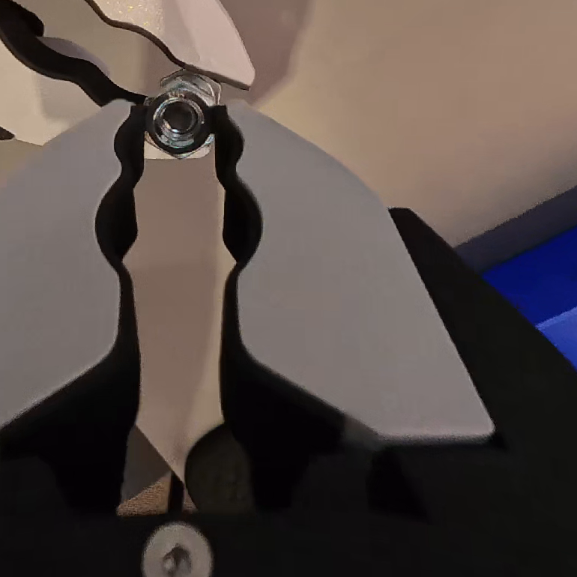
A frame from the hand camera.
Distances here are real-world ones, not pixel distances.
d(point 18,486, point 14,291): 27 millimeters
point 60,159 distance from lens: 101 millimeters
3D dist point 60,159 to point 60,461: 52 millimeters
point 162,536 depth value: 58 millimeters
distance camera to point 18,486: 61 millimeters
